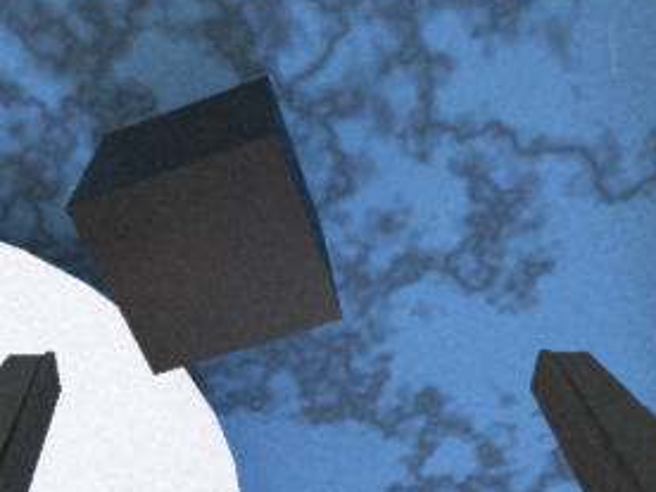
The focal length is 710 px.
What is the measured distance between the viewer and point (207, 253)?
0.16 m

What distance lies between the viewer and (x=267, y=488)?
26.9cm

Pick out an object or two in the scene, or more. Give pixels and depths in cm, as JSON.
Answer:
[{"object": "cube", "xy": [205, 229], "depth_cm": 16.0}]

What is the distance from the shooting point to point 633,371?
26.0 cm

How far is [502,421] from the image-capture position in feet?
0.87

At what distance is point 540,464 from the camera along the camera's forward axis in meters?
0.28

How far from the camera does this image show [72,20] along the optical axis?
0.18m
